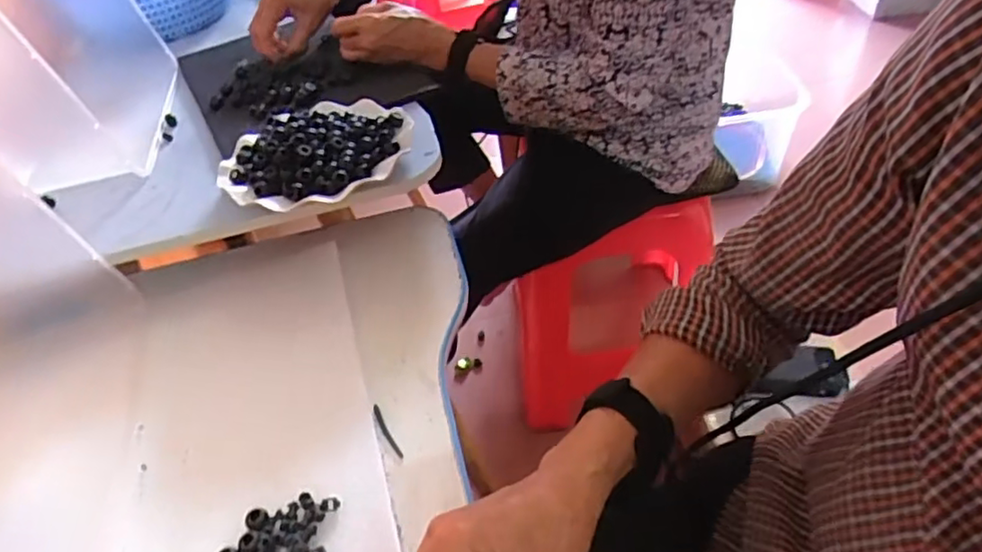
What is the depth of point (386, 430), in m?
0.490
